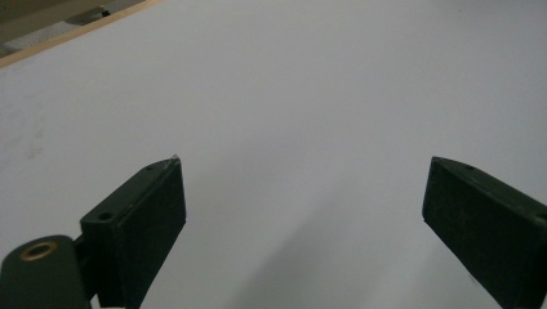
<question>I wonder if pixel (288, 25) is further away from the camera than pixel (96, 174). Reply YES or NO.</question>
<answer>YES</answer>
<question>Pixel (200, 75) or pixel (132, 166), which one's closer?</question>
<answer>pixel (132, 166)</answer>
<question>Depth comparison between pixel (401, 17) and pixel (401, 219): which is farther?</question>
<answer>pixel (401, 17)</answer>
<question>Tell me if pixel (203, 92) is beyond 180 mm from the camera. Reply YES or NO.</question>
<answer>YES</answer>
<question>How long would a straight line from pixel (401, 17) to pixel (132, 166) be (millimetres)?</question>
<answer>310</answer>
